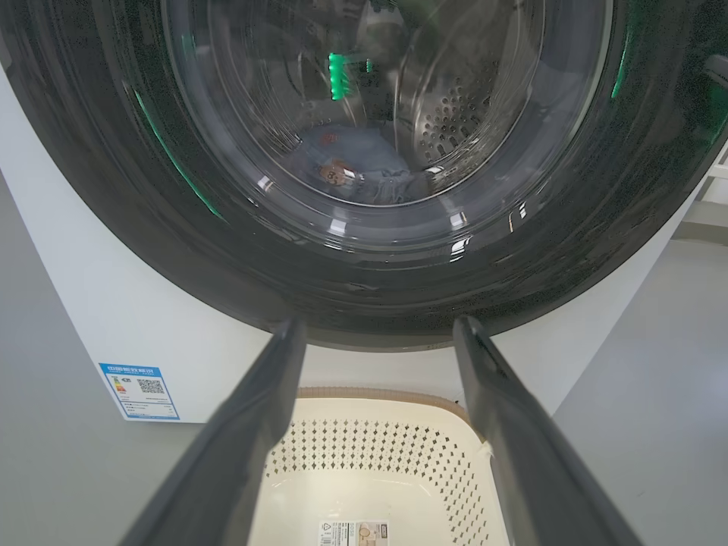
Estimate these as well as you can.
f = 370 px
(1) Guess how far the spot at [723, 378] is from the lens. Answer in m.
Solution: 0.653
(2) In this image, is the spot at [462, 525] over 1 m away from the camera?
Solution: no
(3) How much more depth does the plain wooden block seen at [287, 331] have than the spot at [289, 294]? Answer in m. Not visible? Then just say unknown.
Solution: unknown
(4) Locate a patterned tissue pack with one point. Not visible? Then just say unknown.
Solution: unknown
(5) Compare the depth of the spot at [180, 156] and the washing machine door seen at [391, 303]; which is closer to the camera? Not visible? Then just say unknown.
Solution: spot at [180, 156]
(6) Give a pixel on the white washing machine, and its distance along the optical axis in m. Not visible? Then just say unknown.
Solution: [133, 318], 0.378 m
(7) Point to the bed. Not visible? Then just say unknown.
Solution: unknown
